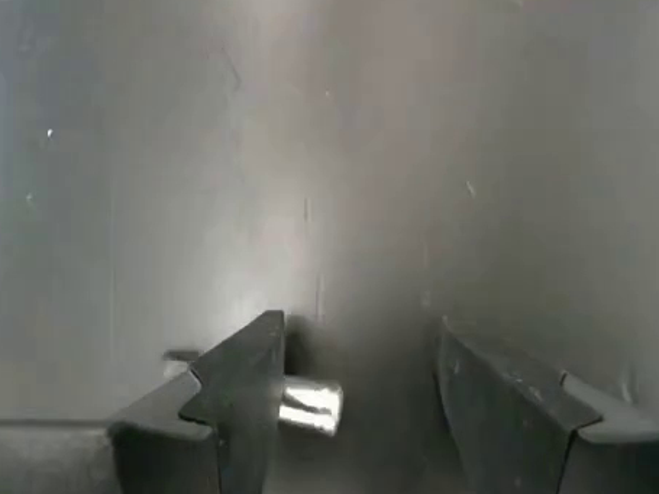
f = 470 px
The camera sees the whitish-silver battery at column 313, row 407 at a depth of 11 centimetres.
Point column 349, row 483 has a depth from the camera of 11 centimetres.
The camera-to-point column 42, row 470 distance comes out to 3 centimetres.
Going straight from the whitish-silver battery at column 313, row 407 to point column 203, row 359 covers 4 centimetres.
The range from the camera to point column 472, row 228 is 12 centimetres.
